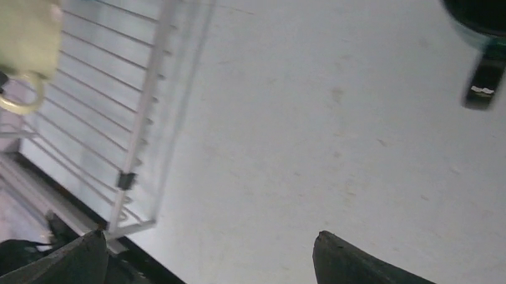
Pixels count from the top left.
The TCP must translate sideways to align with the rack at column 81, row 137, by 19.3 centimetres to the left.
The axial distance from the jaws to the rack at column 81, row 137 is 31.9 centimetres.
